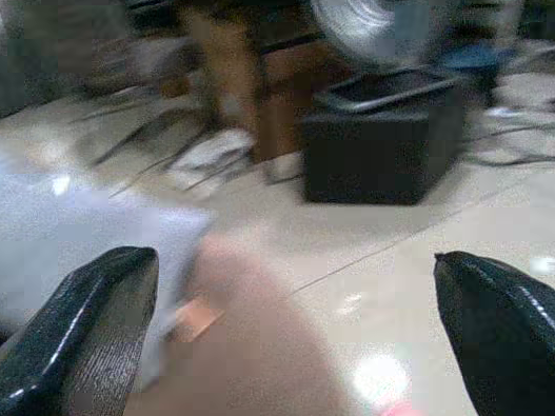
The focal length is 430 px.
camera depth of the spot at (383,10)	45 inches
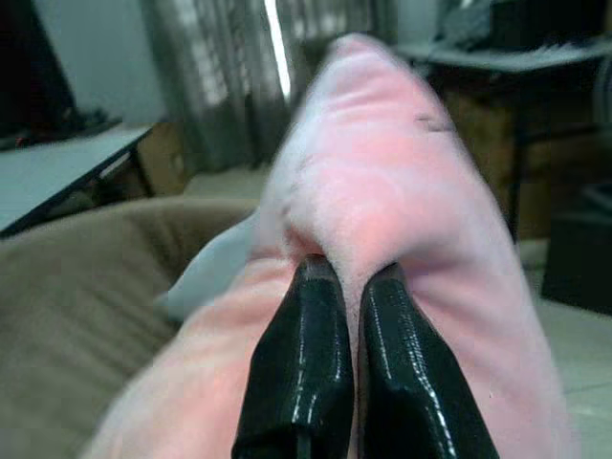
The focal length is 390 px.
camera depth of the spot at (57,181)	34 inches
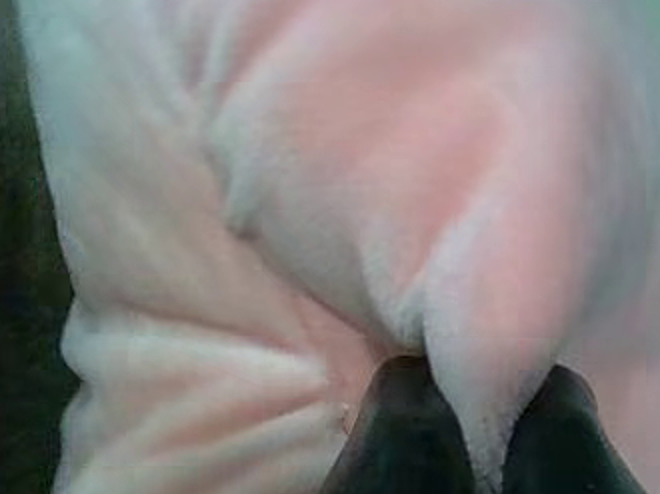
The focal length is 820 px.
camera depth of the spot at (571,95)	4 inches
